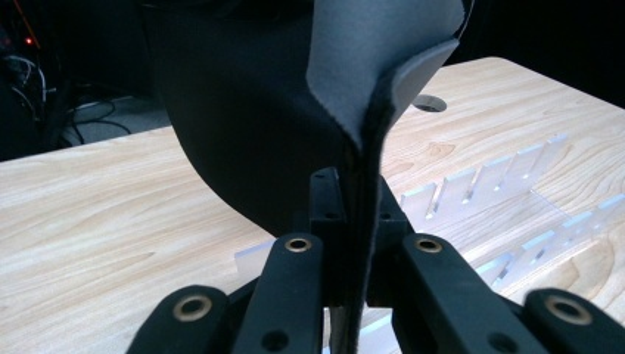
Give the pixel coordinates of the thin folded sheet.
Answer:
[252, 124]

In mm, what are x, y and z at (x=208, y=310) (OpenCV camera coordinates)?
(-18, 23, 55)

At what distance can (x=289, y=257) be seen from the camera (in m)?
0.068

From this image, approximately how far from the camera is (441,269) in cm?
6.3

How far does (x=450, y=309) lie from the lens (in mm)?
52

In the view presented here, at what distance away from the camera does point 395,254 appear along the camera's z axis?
0.247 feet

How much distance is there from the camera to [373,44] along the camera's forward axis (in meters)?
0.065

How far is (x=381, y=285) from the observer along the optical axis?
78 mm

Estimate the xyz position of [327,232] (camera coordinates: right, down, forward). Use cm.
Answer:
(0.4, 1.3, 7.9)

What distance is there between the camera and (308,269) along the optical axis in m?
0.064

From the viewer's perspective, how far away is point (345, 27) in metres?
0.063
